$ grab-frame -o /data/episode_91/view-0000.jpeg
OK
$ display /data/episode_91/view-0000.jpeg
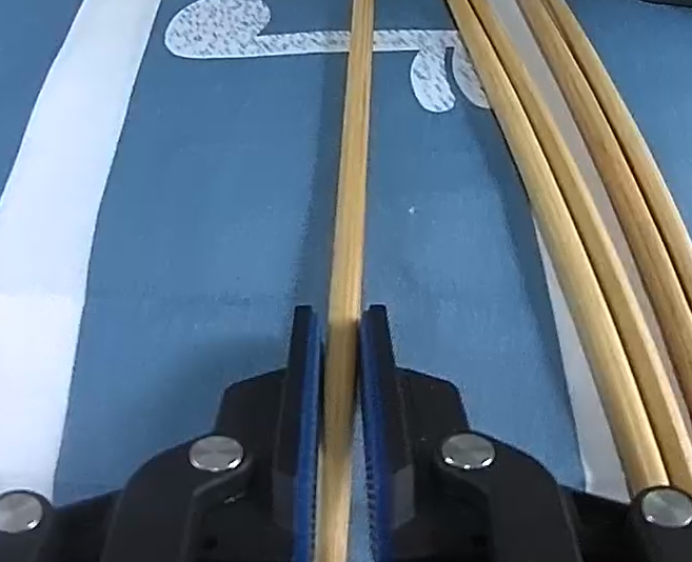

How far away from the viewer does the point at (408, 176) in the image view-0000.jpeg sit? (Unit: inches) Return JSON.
{"result_in": 6.2}
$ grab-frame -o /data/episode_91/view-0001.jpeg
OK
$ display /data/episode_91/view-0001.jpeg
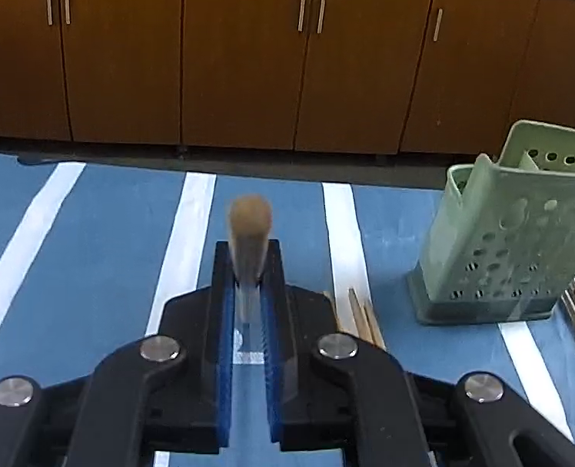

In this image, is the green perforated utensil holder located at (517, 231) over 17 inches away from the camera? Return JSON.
{"result": false}
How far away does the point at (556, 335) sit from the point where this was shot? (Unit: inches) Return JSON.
{"result_in": 13.5}
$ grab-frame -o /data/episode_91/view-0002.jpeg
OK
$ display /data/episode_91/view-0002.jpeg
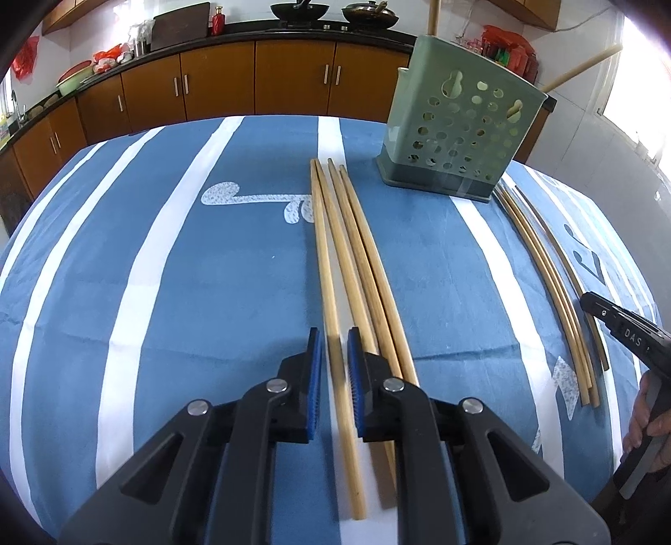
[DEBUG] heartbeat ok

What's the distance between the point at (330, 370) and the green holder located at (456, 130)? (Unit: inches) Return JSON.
{"result_in": 8.2}
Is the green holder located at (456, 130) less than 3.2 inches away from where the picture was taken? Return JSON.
{"result": false}
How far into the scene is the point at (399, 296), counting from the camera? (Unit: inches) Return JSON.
{"result_in": 6.0}
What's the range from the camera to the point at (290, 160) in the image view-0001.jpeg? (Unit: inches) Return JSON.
{"result_in": 64.7}
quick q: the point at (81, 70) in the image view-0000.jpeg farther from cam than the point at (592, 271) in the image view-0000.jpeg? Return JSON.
{"result": true}
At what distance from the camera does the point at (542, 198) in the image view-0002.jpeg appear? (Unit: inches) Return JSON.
{"result_in": 11.8}
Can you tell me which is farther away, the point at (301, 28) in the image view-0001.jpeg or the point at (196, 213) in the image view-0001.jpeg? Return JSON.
{"result": "point at (301, 28) in the image view-0001.jpeg"}
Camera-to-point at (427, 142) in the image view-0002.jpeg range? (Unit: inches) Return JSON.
{"result_in": 7.5}
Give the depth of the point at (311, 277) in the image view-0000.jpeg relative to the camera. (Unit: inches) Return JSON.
{"result_in": 5.6}
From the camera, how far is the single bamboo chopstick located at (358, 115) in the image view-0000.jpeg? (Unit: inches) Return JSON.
{"result_in": 6.3}
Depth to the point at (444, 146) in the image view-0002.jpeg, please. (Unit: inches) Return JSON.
{"result_in": 7.6}
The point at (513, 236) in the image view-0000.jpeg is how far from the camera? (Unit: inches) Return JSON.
{"result_in": 5.9}
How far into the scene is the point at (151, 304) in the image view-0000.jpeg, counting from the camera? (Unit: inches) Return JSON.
{"result_in": 5.4}
